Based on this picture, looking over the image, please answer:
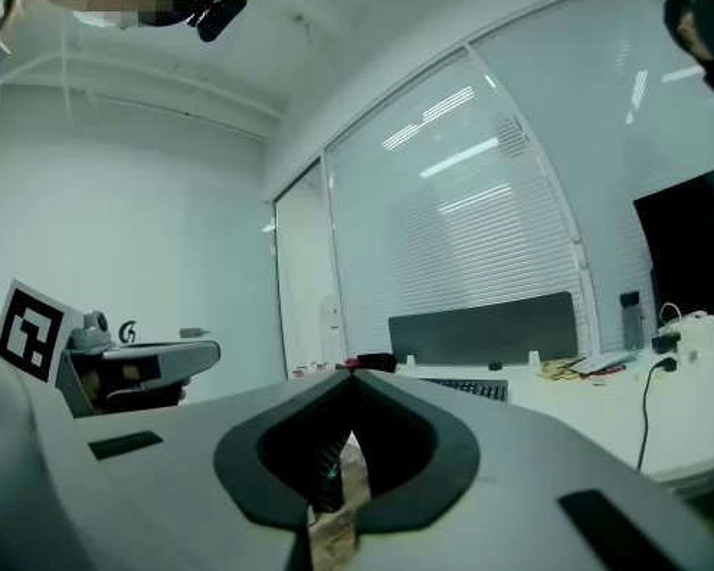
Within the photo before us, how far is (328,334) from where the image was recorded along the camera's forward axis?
4.983ft

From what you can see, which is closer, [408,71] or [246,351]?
[408,71]

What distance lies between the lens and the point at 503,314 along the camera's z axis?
0.720 m

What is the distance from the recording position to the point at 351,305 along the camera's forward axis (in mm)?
1330

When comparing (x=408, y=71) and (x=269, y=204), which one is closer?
(x=408, y=71)

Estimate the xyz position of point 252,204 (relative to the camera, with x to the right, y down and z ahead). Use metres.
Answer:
(-1.107, -0.830, 2.060)

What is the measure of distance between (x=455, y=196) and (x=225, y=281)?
1.899 meters

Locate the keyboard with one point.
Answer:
(472, 390)

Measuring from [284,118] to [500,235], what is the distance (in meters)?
2.687

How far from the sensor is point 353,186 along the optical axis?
1337mm

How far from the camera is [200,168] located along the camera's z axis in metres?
1.740

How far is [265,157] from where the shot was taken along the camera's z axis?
7.446ft

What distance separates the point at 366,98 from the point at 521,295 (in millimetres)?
1601

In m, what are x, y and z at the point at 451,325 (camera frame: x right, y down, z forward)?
(0.393, 0.175, 0.869)

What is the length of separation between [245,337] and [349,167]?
1.649 metres

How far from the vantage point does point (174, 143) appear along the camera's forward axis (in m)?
1.565

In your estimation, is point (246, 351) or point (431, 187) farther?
point (246, 351)

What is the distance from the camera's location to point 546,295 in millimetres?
610
